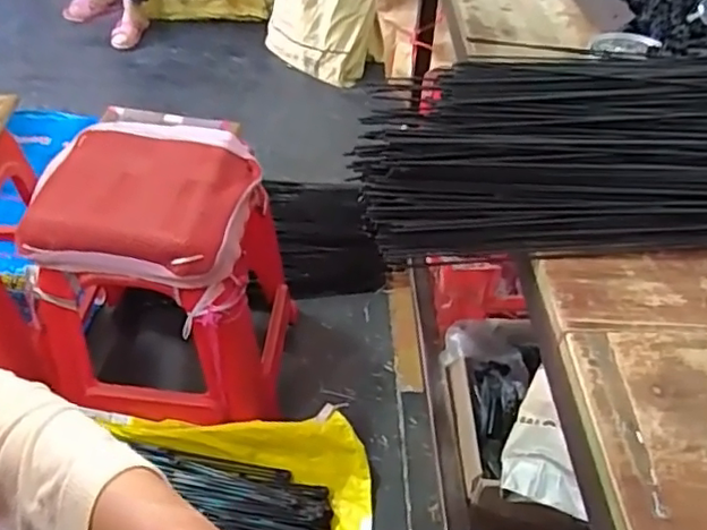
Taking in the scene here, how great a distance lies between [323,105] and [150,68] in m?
0.565

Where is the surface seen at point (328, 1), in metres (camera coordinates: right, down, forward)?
(-0.073, -0.748, 1.934)

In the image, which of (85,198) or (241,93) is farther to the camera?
(241,93)

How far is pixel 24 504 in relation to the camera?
32.7 centimetres

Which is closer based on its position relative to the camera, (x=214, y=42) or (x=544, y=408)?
(x=544, y=408)

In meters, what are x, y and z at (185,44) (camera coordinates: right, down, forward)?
(-0.533, -0.696, 2.143)

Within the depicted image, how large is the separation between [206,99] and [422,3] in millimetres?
949

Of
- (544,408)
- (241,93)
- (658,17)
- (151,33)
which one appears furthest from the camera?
(151,33)

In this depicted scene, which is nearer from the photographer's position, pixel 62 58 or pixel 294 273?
pixel 294 273

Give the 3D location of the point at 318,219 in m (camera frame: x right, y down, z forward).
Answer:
(-0.079, -0.104, 1.530)

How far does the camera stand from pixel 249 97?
2004 millimetres

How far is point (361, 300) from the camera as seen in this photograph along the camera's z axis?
4.924ft

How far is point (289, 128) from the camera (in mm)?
1870

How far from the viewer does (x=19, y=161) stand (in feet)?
3.860

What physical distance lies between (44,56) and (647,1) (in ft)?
6.287

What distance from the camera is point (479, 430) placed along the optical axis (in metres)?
1.032

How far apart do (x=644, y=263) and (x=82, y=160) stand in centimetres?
82.7

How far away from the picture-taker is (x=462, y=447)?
101.5 centimetres

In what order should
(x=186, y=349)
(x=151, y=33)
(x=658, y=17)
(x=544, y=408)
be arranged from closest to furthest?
(x=658, y=17), (x=544, y=408), (x=186, y=349), (x=151, y=33)

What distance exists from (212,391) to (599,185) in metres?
0.750

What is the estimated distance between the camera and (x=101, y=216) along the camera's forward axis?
93.0 cm

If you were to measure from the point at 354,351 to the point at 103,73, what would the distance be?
130.9cm

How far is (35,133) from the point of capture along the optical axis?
1.811m
